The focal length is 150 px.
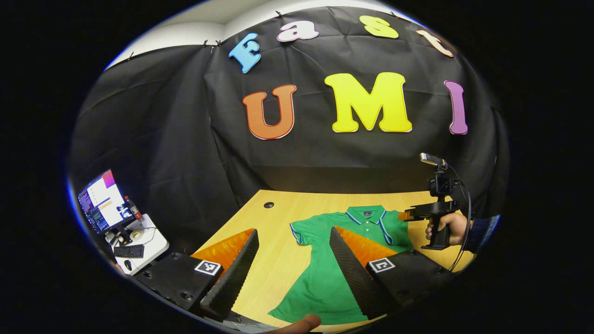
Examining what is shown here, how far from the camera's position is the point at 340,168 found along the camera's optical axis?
24.70 inches

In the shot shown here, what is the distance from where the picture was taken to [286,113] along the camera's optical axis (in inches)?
24.49

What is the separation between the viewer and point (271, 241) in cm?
45.9

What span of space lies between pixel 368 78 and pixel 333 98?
0.613 ft

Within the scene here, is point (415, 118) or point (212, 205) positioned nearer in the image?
point (415, 118)

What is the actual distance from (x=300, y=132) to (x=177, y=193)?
2.511 feet

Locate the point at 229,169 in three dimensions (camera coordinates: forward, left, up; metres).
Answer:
(0.854, 0.406, 0.009)

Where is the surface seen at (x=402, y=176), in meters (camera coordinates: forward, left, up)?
(0.555, -0.491, -0.030)

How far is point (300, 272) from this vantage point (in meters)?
0.322

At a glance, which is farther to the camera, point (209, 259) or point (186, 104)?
point (186, 104)

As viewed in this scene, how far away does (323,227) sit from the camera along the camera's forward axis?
502 mm

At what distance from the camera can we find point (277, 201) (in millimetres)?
720

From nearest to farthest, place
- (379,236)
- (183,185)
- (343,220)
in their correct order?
(379,236), (343,220), (183,185)

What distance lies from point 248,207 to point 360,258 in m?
0.683

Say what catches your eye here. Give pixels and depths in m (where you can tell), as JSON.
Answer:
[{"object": "green polo shirt", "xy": [325, 278], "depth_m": 0.288}, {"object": "monitor", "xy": [100, 206]}, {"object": "wooden table", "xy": [274, 250], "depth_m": 0.416}, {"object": "keyboard", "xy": [129, 251]}]

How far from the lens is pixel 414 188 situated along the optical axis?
557 millimetres

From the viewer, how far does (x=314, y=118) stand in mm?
593

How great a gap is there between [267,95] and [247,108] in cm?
13.5
